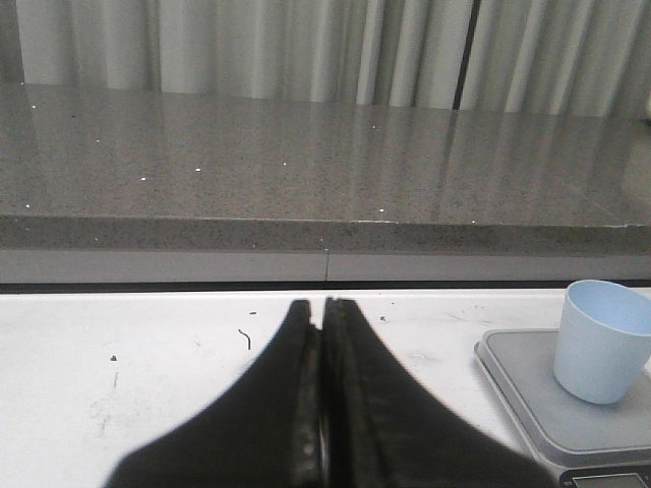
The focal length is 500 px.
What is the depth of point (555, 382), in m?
0.440
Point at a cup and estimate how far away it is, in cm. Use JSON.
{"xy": [604, 334], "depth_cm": 38.4}
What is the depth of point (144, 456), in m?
0.059
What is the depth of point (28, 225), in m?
0.531
